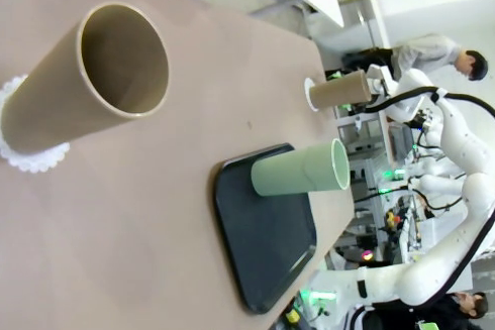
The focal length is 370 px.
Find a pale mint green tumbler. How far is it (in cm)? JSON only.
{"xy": [318, 168], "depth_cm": 58.5}
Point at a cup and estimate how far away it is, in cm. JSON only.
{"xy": [102, 80], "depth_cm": 27.1}
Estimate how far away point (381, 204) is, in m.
2.54
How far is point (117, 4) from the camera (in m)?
0.20
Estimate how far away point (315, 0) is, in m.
1.26
